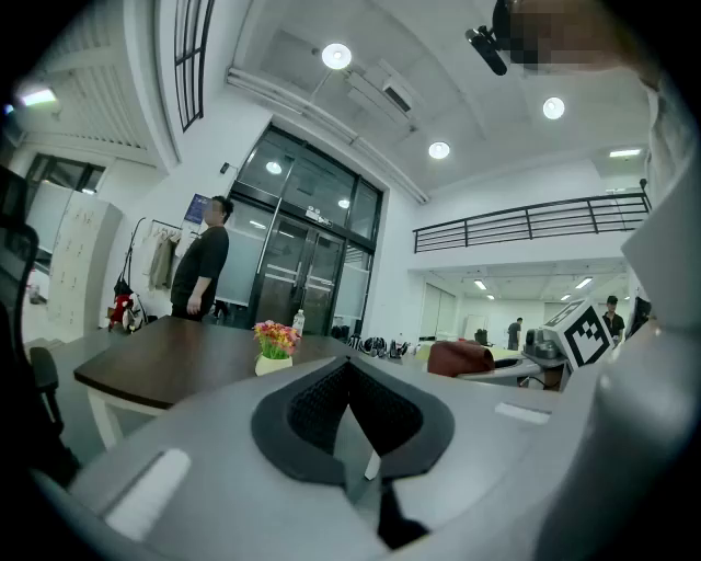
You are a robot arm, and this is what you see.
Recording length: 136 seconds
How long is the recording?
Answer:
The recording is 136 seconds long.
Depth check: which is nearer the camera, the spot at <355, 279> or the spot at <244, 178>?
Answer:
the spot at <244, 178>
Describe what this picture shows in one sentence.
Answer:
A wide-angle view from a gripper shows a bright, high-ceilinged white room with a dark wooden table, a pot of colorful flowers, glass doors and several people.
depth of the spot at <357, 217>
Answer:
about 4.08 m
What depth does the camera see the small flower pot near <274, 365> at?
Answer:
about 0.47 m
Answer this for the image: the spot at <287, 321> closer to the camera than the spot at <446, 261>?
Answer:
yes
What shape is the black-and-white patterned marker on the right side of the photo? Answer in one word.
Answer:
Square
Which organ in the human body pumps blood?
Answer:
The heart pumps blood around the body.
